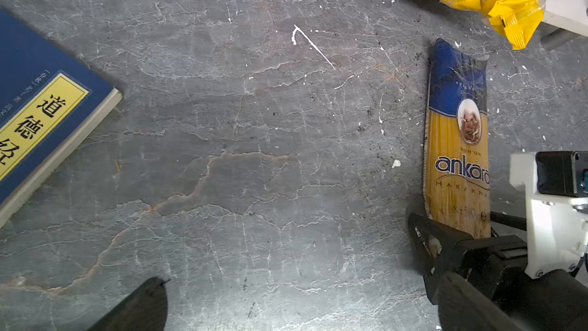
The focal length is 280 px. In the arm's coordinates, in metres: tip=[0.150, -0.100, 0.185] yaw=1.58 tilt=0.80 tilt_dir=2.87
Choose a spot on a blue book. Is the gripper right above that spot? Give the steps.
Blue book: at (4, 104)
Spot straight below the gripper: (247, 255)
Offset right in the picture ≈ -0.200 m
Offset up in the picture ≈ 0.113 m
Picture right, in the arm's axes = (cos(yaw), sin(yaw)) = (cos(1.58), sin(1.58)) = (-0.009, 1.000)
Picture up, in the arm's axes = (-sin(yaw), cos(yaw)) = (-1.000, -0.009)
Move = offset right × picture right + offset up × picture up = -0.200 × (-0.009, 1.000) + 0.113 × (-1.000, -0.009) = (-0.111, -0.201) m
Target = tip + move = (0.150, -0.100) + (-0.111, -0.201) = (0.039, -0.301) m
Distance to move = √((-0.111)² + (-0.201)²) = 0.230 m
Lined up (within 0.02 m)? 0.230 ≥ 0.02, so no
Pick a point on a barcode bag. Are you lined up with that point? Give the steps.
Barcode bag: at (513, 0)
Spot straight below the gripper: (247, 255)
Offset right in the picture ≈ 0.252 m
Offset up in the picture ≈ 0.233 m
Picture right, in the arm's axes = (cos(yaw), sin(yaw)) = (cos(1.58), sin(1.58)) = (-0.009, 1.000)
Picture up, in the arm's axes = (-sin(yaw), cos(yaw)) = (-1.000, -0.009)
Move = offset right × picture right + offset up × picture up = 0.252 × (-0.009, 1.000) + 0.233 × (-1.000, -0.009) = (-0.235, 0.250) m
Target = tip + move = (0.150, -0.100) + (-0.235, 0.250) = (-0.085, 0.150) m
Distance to move = √((-0.235)² + 0.250²) = 0.343 m
Lined up (within 0.02 m)? 0.343 ≥ 0.02, so no
